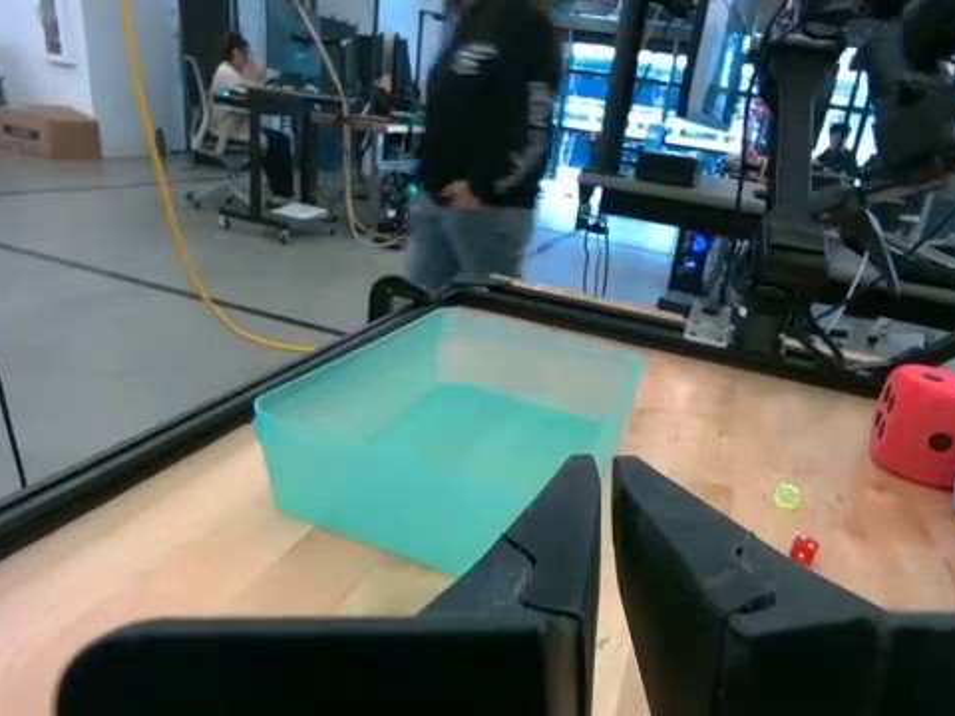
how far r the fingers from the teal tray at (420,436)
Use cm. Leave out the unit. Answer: 39.2
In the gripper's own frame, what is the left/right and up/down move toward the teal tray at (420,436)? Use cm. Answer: 10.3 left; 16.1 down
